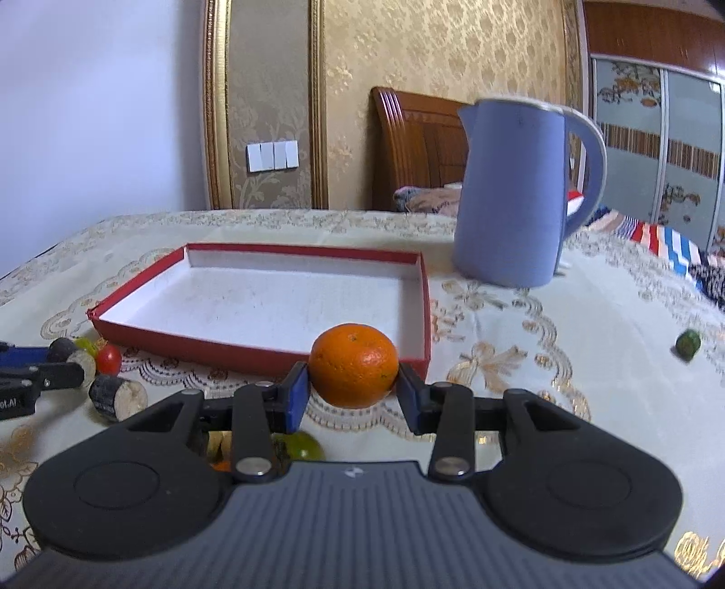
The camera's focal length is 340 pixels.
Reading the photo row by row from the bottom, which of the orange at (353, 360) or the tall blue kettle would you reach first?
The orange.
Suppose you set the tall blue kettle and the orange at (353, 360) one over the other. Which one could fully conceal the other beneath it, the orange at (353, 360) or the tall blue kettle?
The tall blue kettle.
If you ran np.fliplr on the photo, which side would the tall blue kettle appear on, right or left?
Left.
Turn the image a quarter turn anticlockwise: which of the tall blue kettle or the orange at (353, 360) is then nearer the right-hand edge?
The orange.
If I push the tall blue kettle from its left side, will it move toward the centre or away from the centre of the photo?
Away from the centre.
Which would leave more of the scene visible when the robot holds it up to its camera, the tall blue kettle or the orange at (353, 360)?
The orange.
